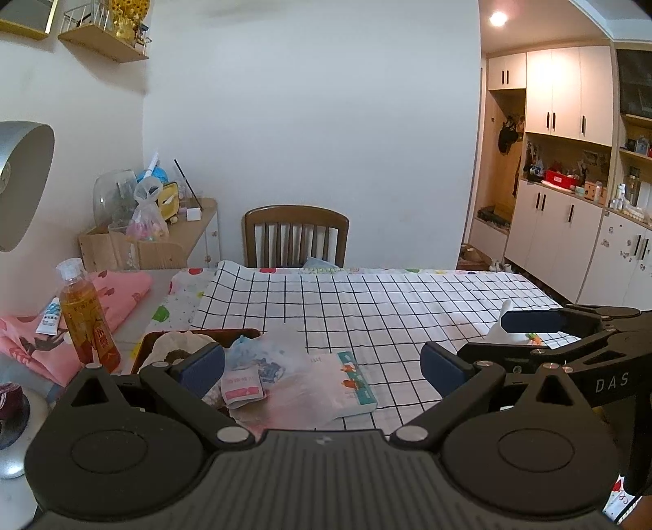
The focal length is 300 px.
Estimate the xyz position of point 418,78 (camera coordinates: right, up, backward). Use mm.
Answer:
(459, 934, -1206)

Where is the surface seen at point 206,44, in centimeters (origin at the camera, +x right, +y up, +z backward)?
(-51.5, 100.3, -99.5)

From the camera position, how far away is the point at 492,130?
108.64 inches

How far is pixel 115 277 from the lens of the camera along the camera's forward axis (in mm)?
614

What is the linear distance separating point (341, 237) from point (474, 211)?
8.366ft

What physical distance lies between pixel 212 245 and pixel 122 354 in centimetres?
79.1

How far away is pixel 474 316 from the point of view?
61.7 cm

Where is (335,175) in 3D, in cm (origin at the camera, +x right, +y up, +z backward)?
(5.7, 44.4, -135.8)

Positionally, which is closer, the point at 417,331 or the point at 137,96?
the point at 417,331

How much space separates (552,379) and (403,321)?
54.2cm

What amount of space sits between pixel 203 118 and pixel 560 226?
2.610 metres

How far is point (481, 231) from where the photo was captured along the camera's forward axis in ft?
9.864

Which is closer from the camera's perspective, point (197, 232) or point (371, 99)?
point (197, 232)

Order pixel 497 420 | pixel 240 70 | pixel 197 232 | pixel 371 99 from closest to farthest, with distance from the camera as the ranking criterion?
pixel 497 420 < pixel 197 232 < pixel 240 70 < pixel 371 99

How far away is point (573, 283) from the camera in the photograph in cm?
180.5

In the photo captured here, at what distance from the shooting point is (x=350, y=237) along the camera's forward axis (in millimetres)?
1496

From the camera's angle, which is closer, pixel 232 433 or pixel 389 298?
pixel 232 433

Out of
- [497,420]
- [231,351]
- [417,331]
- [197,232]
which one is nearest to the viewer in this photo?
[497,420]

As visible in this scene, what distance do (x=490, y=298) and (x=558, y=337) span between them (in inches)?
8.47

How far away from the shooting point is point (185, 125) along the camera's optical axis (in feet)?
3.734

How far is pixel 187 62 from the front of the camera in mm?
1011

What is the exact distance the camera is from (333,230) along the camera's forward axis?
1350mm

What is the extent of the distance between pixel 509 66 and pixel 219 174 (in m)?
2.945
